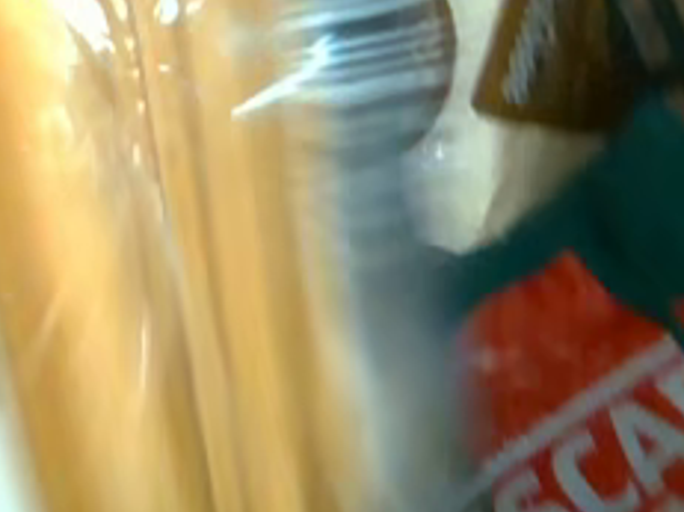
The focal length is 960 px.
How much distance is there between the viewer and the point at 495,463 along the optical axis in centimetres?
23.5

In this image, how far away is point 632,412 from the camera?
0.785ft

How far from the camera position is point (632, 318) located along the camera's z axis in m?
0.261

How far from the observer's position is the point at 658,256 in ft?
0.898

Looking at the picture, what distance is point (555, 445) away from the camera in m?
0.236

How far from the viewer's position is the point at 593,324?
260mm

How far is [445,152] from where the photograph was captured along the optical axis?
0.977 ft

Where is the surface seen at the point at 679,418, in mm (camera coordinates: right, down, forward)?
(79, 39, 236)

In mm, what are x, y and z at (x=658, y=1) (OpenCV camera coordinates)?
(96, -78, 305)

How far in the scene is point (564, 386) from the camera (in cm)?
24.7

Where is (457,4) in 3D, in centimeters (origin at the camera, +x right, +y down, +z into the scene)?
(3.3, -7.4, 28.6)

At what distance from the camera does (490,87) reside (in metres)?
0.295
